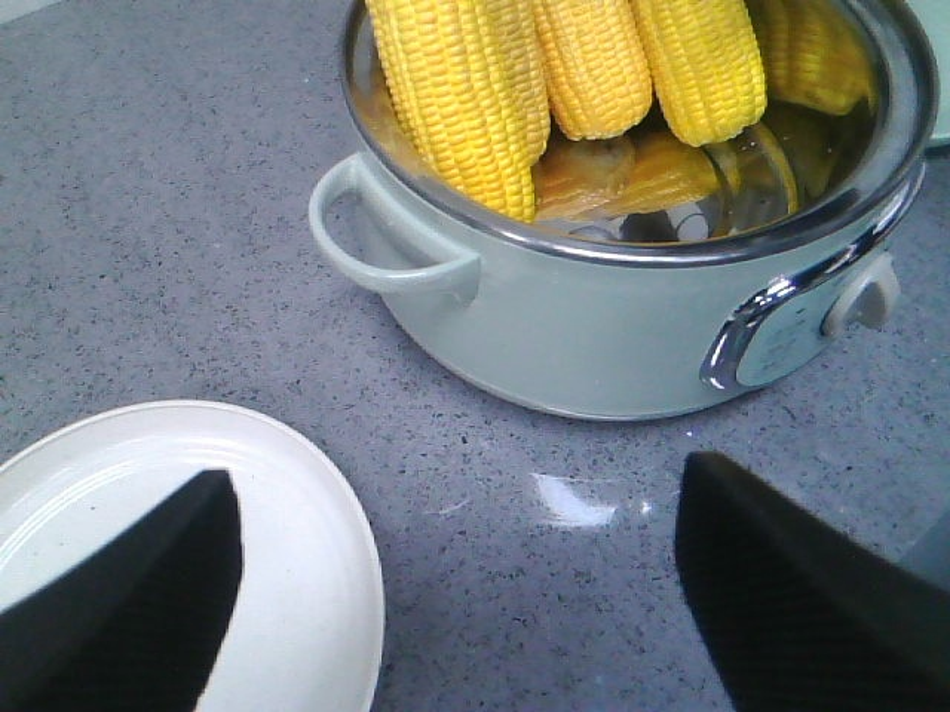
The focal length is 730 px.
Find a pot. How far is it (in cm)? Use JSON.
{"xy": [628, 318], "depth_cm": 26.4}
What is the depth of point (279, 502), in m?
0.324
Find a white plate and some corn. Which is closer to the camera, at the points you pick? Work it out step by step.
White plate: at (302, 648), depth ≈ 29.5 cm
Corn: at (595, 63), depth ≈ 34.7 cm
Compare the depths: 29.5 < 34.7
Closer to the camera: white plate
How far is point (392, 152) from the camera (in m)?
0.274
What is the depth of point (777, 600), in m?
0.084
